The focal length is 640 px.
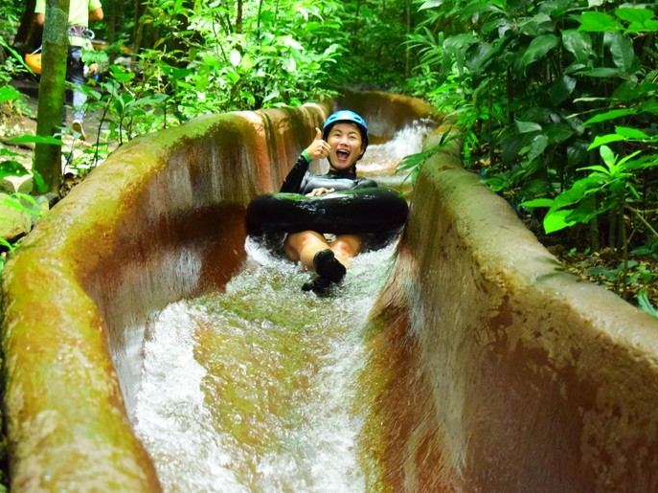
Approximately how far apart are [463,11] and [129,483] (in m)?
2.35

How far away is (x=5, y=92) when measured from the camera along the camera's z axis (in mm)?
2071

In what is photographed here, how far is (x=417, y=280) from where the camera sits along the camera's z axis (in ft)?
9.79

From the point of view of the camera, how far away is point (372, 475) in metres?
2.13

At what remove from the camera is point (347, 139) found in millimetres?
5477

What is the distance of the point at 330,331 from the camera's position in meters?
3.28

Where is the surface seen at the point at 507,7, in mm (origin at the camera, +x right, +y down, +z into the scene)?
(728, -978, 2623)

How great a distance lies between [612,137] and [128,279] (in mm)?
1747

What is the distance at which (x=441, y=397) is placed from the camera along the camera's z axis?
2107 millimetres

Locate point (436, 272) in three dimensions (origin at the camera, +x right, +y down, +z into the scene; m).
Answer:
(0.43, 0.10, 2.57)

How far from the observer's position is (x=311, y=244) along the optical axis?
417 centimetres

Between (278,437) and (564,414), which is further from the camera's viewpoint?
(278,437)

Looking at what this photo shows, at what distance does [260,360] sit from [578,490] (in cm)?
172

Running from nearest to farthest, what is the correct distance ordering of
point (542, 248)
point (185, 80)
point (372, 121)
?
point (542, 248) → point (185, 80) → point (372, 121)

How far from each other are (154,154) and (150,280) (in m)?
0.64

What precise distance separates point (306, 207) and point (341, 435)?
2131 mm

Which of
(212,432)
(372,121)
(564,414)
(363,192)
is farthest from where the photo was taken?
(372,121)

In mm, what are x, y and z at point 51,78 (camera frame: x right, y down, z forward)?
(-1323, -803, 3053)

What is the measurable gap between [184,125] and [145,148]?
0.69 m

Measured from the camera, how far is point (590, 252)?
2270mm

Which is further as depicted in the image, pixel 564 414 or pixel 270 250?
pixel 270 250

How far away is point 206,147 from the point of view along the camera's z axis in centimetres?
384

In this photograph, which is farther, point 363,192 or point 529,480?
point 363,192
